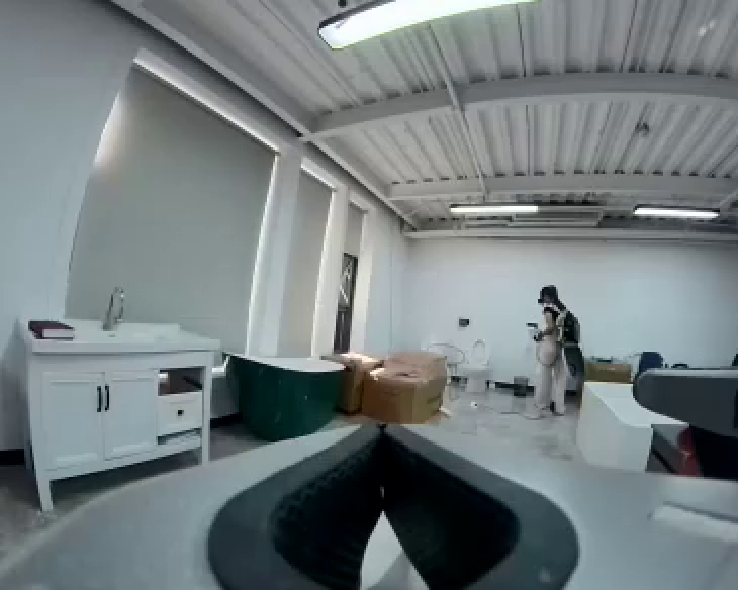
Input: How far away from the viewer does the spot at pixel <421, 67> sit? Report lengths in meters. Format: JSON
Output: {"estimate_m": 1.92}
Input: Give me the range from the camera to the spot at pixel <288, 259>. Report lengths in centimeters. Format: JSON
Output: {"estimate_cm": 286}
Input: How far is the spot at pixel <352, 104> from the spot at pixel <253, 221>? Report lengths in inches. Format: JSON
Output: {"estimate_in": 54}
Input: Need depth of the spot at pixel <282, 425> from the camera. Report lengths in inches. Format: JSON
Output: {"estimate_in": 82}
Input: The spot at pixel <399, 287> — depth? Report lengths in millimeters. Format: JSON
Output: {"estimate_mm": 5095}
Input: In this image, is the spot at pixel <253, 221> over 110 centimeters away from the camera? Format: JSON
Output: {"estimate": true}
